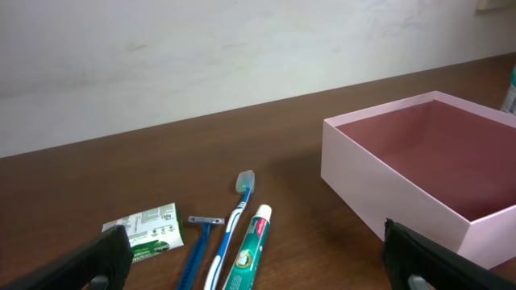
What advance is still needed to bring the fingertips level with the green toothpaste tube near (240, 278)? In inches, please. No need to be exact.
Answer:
That'd be 4 in.
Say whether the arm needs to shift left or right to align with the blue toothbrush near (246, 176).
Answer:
My answer: left.
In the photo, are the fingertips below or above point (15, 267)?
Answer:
The fingertips appear above point (15, 267) in the photo.
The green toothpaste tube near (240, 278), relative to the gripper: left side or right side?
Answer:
The green toothpaste tube near (240, 278)? left.
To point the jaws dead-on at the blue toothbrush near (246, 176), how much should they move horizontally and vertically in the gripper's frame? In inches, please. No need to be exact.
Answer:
Shift 1 in left and 5 in down.
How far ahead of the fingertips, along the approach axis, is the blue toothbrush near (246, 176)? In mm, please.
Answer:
Looks like 250 mm.
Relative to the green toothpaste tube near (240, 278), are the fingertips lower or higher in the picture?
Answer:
The fingertips are higher in the picture.
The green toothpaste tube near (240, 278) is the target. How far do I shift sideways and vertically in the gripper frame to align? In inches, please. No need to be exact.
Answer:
Move 1 in left and 6 in down.
